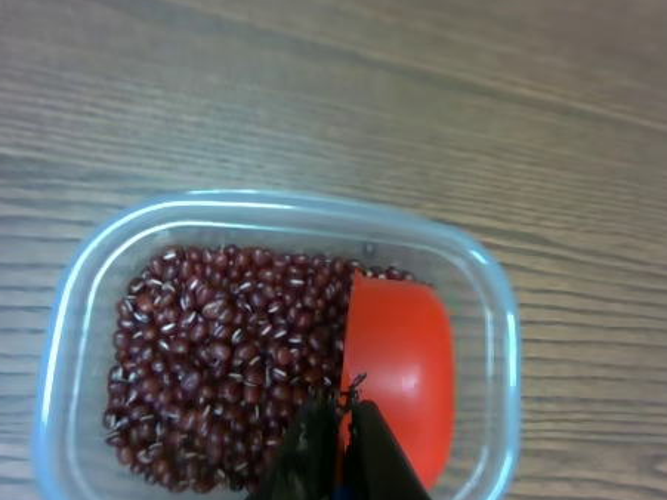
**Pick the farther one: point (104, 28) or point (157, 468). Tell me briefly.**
It's point (104, 28).

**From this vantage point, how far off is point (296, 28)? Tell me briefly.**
Depth: 10.0 inches.

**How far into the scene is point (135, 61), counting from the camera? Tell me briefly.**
Maybe 9.2 inches.

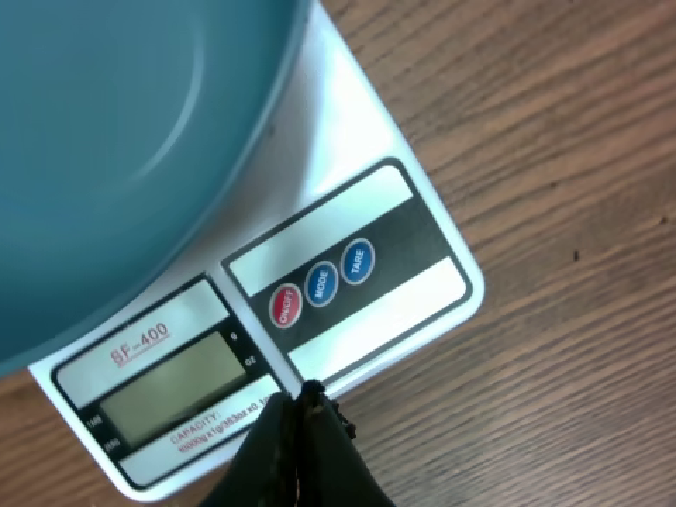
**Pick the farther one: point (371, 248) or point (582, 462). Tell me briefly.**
It's point (582, 462).

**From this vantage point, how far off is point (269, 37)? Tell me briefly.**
Depth: 4.5 inches.

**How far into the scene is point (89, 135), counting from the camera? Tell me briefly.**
Maybe 5.0 inches.

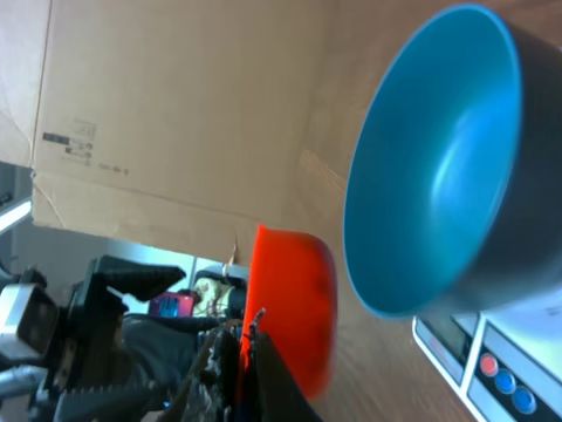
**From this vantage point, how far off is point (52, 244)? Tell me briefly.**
Depth: 116.7 inches.

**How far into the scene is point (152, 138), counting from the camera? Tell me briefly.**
Maybe 40.2 inches.

